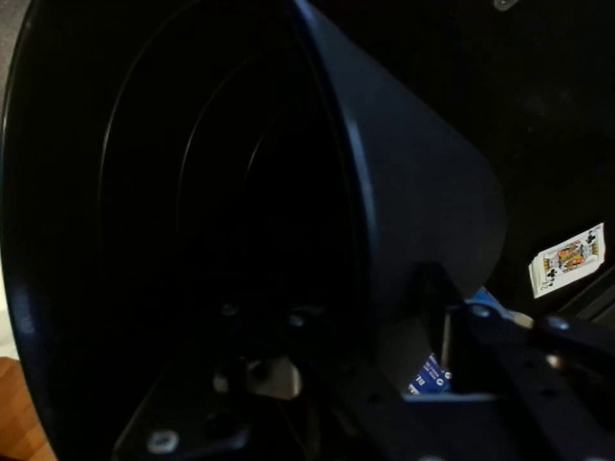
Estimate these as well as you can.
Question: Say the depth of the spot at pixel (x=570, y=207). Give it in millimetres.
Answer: 537 millimetres

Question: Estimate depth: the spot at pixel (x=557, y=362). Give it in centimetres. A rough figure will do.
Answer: 11 centimetres

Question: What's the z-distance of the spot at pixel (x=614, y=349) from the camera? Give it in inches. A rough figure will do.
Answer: 4 inches

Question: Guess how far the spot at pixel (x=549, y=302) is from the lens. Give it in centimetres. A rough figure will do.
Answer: 62 centimetres

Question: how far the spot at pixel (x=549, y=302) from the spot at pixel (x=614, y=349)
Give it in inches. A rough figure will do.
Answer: 23 inches

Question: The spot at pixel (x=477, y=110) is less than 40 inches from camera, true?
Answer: Yes

